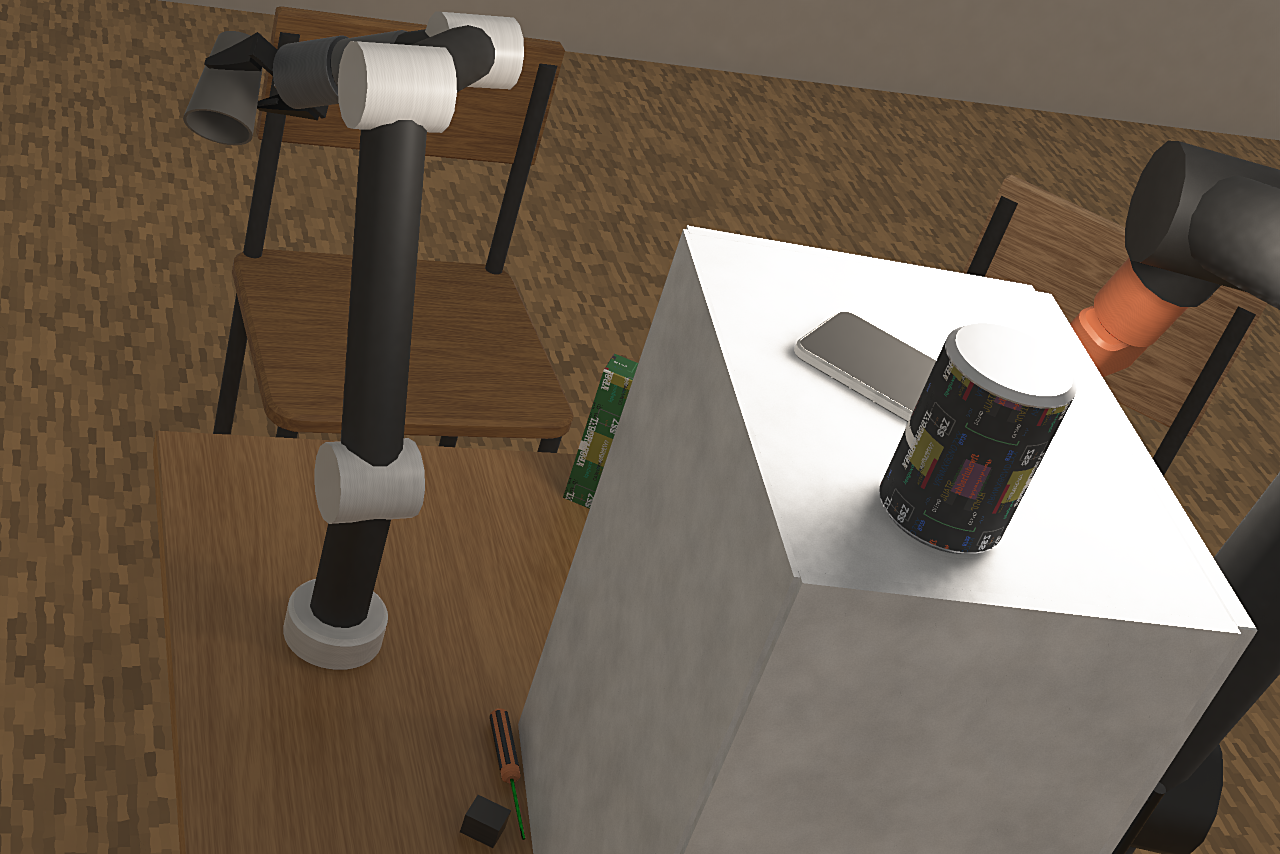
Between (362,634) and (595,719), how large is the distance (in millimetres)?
291

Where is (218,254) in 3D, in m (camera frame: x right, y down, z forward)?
(-0.833, -0.341, 3.365)

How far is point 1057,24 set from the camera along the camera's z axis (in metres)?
5.090

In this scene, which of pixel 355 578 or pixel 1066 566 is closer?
pixel 1066 566

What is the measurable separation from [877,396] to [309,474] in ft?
2.433

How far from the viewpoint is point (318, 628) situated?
140.9cm

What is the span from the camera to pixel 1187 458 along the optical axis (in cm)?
377.7

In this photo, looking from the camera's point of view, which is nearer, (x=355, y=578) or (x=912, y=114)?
(x=355, y=578)

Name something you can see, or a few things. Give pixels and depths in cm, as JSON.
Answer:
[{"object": "can", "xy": [976, 437], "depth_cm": 89.3}, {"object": "screwdriver", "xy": [506, 754], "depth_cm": 138.0}]

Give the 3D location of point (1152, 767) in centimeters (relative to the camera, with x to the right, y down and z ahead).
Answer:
(30.6, 20.3, 101.6)

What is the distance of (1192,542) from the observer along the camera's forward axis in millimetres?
1018

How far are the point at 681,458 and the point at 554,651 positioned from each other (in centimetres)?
31.1

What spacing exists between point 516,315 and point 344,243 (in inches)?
40.66

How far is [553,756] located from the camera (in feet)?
4.286

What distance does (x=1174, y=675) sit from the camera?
96.8 cm

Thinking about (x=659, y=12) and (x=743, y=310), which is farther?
(x=659, y=12)

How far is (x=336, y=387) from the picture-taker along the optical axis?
7.657 feet

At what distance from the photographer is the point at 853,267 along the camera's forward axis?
118.5cm
